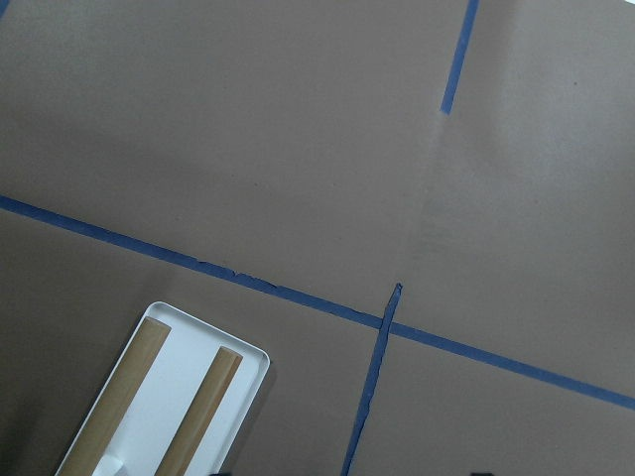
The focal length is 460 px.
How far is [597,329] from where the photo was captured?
16.22 inches

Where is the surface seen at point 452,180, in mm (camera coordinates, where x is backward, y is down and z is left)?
(-419, -54, -123)

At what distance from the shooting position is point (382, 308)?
39.2 cm

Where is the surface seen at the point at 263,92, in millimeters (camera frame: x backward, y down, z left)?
(-412, -132, 49)

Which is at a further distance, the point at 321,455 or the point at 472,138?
the point at 472,138

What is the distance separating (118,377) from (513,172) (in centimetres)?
36.8

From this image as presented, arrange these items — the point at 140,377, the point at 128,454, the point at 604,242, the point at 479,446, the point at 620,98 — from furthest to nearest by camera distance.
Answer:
the point at 620,98, the point at 604,242, the point at 479,446, the point at 128,454, the point at 140,377

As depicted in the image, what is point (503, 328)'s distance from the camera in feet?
1.317

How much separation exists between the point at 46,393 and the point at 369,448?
0.834 feet

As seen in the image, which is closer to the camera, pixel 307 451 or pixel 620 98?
pixel 307 451

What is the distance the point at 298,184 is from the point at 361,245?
0.076m

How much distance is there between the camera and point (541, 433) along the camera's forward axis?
390mm

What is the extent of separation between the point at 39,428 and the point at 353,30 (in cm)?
42.7

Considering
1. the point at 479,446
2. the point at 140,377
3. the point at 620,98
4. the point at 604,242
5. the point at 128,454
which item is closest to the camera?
the point at 140,377

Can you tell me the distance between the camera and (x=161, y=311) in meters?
0.368

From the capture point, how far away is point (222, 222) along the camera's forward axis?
388 mm

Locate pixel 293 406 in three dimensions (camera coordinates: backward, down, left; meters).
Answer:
(-0.369, 0.132, 0.020)

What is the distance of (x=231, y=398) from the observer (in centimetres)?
36.4

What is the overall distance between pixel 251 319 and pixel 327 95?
8.29 inches

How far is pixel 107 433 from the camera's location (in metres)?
0.230

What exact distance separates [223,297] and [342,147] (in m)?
0.167

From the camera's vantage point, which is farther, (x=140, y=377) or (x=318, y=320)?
(x=318, y=320)

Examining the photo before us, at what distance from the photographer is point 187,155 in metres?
0.394
